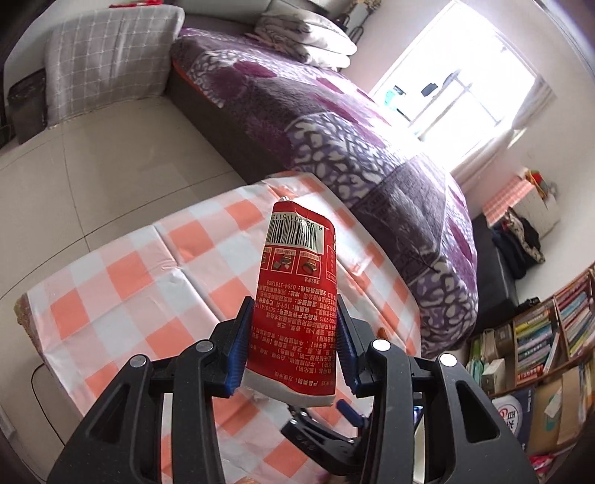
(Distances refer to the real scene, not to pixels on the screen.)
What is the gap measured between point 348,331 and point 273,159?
0.64 metres

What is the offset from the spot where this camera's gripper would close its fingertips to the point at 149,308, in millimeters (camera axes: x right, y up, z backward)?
(-185, -45, -116)

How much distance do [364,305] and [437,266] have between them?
0.924 feet

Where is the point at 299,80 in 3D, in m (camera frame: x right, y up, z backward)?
(0.030, 0.721, -0.810)

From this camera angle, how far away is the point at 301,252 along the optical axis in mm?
107

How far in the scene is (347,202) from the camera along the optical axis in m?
0.58

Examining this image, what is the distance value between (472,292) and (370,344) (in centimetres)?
72.7

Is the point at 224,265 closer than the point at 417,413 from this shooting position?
No

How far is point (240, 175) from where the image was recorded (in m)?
0.81

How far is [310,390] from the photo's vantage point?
83 mm

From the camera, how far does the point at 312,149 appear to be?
580 millimetres

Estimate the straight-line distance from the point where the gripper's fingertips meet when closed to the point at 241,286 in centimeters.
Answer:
21.5

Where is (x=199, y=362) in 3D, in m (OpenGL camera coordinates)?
(-0.032, -0.039, -0.066)

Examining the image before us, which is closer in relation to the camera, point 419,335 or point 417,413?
point 417,413

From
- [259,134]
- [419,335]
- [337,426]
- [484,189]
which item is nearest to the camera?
[337,426]

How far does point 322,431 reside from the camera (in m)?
0.18

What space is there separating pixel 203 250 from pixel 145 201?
0.44 metres

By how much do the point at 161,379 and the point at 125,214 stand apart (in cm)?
67.3

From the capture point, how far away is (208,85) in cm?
66.0

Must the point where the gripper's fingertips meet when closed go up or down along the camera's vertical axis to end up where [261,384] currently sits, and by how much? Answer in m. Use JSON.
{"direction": "down", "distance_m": 0.025}

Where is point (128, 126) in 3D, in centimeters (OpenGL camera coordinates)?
(-69.3, 50.6, -68.4)

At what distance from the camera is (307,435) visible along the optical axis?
168 mm

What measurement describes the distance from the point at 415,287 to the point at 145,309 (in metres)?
0.61

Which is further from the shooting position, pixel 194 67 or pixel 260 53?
pixel 260 53

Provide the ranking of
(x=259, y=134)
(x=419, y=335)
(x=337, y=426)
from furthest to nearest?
(x=259, y=134)
(x=419, y=335)
(x=337, y=426)

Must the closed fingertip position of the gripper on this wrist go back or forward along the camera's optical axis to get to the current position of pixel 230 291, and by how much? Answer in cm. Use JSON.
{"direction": "forward", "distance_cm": 18.7}

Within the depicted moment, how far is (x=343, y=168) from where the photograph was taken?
564mm
